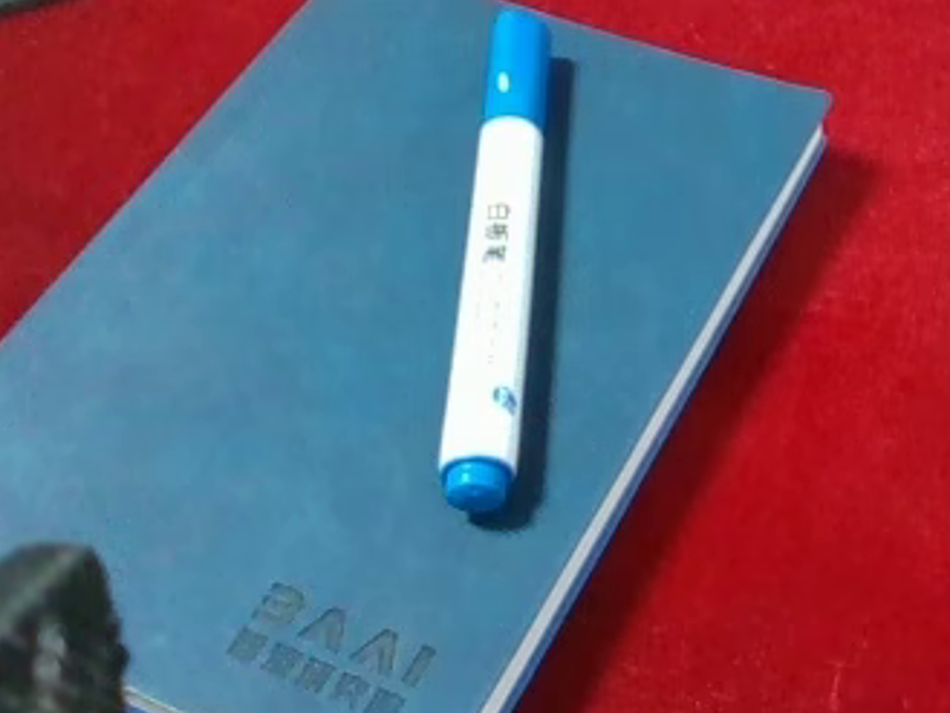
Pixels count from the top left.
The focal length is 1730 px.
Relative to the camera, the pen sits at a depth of 43.0 cm.
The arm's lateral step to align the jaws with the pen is 5.7 cm left.
